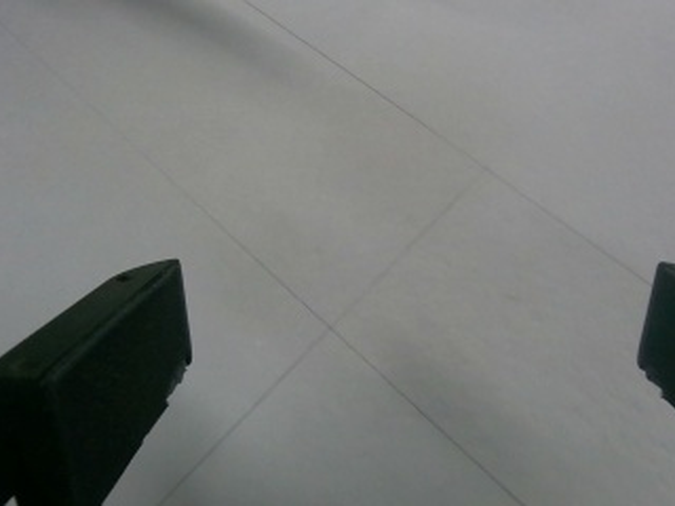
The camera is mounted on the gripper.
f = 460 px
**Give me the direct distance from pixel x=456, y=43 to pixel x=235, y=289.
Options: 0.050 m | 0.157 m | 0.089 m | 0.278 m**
0.157 m

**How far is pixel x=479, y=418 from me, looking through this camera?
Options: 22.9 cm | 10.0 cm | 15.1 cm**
15.1 cm

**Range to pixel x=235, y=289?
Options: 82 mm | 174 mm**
174 mm

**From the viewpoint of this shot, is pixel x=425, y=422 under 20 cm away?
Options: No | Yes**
Yes

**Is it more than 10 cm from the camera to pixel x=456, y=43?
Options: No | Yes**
Yes

